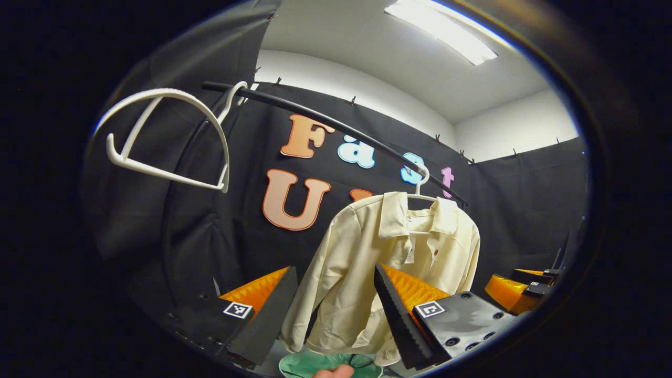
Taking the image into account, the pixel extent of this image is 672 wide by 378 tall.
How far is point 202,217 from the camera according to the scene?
0.593m

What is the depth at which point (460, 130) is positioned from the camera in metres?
2.085

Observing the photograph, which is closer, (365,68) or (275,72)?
(275,72)

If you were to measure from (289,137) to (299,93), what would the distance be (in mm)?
451

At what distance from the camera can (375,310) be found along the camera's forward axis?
0.983 feet

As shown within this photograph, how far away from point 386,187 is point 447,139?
199.2cm

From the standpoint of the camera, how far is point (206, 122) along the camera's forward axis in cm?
16.8

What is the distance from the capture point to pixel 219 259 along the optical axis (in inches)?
25.50

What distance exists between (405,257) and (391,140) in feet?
3.042

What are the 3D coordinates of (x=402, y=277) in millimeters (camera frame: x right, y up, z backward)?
(57, -83, -116)

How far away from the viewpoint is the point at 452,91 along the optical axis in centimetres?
159.7

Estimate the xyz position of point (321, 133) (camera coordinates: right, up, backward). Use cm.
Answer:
(-8.2, 37.3, -91.3)

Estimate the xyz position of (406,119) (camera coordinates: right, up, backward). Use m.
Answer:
(0.862, 0.979, -1.751)

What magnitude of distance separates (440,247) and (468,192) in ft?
4.154

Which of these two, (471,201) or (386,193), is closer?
(386,193)

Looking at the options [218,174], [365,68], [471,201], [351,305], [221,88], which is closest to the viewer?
[221,88]

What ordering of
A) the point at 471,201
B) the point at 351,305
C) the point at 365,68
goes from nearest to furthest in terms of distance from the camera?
the point at 351,305, the point at 471,201, the point at 365,68

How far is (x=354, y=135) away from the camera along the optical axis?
289 millimetres

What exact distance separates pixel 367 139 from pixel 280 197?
0.606 m

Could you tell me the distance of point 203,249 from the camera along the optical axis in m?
0.573

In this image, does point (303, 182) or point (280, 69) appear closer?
point (303, 182)

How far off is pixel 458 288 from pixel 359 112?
3.955 feet

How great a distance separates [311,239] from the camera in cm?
77.6
